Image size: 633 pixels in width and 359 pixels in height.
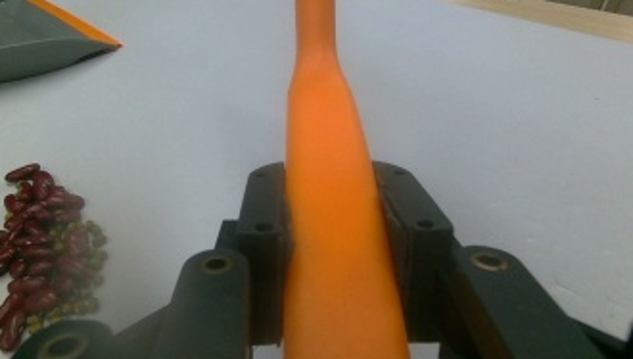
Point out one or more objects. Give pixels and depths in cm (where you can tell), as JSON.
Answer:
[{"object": "handle", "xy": [334, 135]}, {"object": "beans", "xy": [37, 246], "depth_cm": 16.2}]

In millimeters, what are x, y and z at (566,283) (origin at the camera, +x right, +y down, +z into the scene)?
(92, 38, 160)

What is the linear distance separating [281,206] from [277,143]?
5.41 inches

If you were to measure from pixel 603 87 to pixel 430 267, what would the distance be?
9.42 inches

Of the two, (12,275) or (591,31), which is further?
(591,31)

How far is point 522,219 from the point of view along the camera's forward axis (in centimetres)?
18.2

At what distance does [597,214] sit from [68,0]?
17.96 inches

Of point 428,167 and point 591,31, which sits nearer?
point 428,167

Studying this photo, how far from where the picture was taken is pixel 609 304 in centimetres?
15.4

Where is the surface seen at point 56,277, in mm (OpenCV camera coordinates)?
(-101, 38, 155)

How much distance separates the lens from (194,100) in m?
0.253

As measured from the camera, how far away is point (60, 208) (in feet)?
0.601

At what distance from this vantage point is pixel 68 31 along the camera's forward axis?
0.321 meters

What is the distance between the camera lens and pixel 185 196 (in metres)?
0.194

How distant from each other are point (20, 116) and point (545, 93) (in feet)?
1.049

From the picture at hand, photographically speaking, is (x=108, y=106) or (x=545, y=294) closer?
(x=545, y=294)

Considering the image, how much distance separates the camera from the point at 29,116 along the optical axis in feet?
0.810

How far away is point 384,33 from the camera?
311 millimetres
